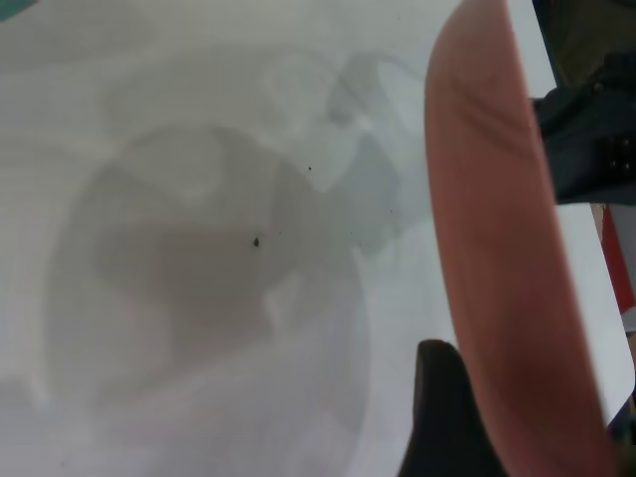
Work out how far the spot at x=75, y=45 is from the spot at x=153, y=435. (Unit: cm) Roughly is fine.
~17 cm
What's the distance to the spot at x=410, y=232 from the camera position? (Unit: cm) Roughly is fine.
~42 cm
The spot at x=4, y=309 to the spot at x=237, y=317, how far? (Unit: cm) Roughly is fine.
~10 cm
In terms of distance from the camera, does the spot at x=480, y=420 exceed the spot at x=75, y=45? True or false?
false
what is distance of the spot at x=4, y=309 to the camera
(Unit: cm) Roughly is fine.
~22 cm
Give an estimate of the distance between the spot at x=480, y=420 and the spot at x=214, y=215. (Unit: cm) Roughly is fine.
~22 cm
